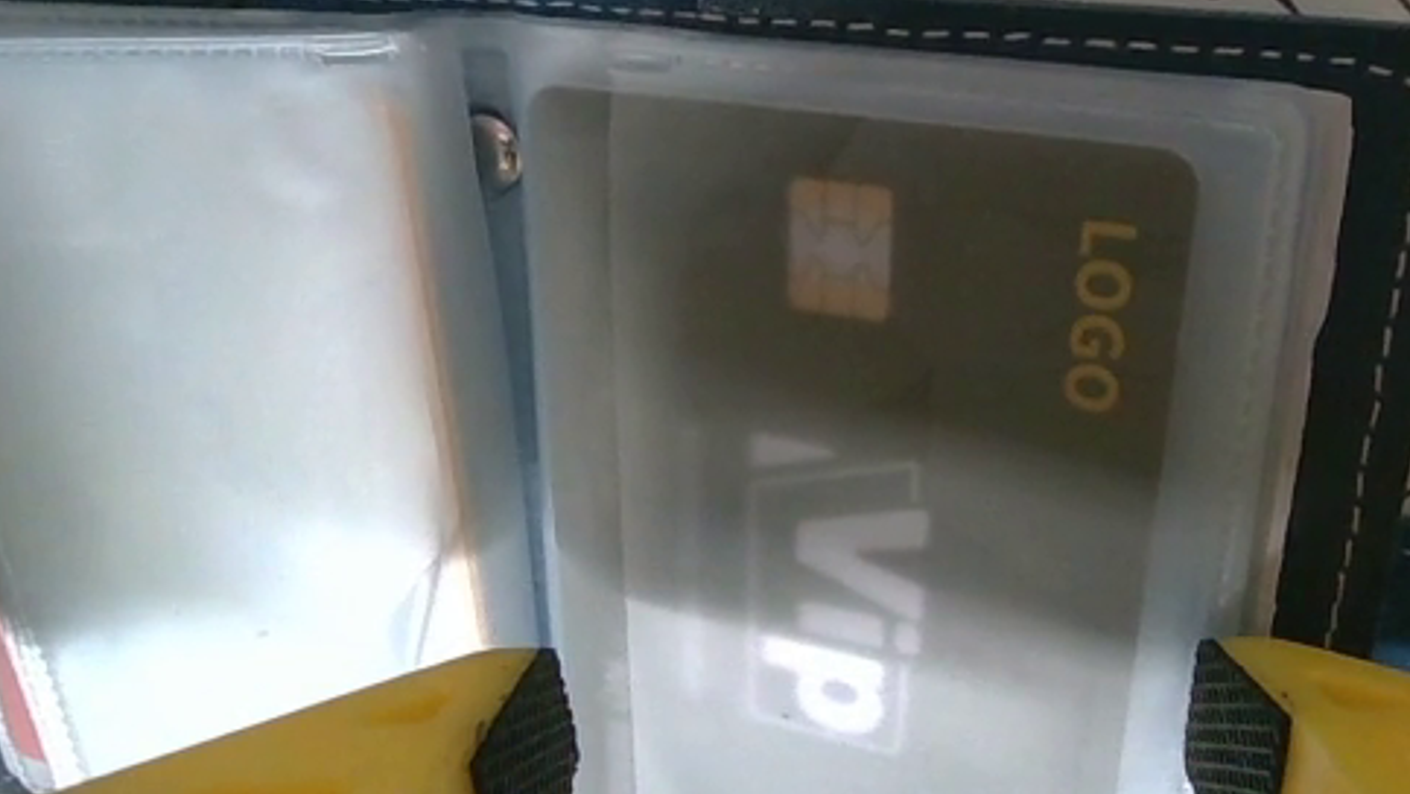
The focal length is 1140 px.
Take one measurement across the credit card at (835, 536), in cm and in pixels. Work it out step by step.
Real size ≈ 5.3 cm
Edge pixels: (555, 507), (1145, 570)
Size in the image = √((1145 − 555)² + (570 − 507)²) = 593 px
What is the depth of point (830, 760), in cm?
10.5
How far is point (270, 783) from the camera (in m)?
0.07
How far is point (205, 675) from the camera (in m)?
0.12
